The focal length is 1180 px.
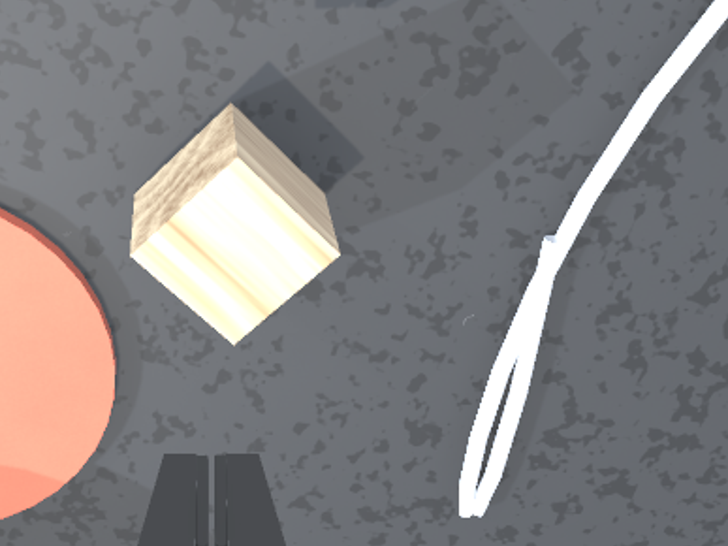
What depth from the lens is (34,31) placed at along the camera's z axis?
8.99 inches

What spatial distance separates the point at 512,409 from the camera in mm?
283

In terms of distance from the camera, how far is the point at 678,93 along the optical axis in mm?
254

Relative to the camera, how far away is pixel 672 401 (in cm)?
29.2

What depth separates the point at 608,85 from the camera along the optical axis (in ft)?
0.82

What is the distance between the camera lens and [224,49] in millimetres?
236

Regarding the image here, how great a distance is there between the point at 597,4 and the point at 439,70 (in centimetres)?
3.3

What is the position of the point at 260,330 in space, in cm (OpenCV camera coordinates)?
(-2.4, 1.3, 26.8)

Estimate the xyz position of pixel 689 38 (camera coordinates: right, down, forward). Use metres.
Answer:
(0.064, -0.046, 0.246)

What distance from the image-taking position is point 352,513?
11.66 inches

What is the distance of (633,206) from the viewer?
266 mm

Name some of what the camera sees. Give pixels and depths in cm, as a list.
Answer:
- block (232, 226): 22.3 cm
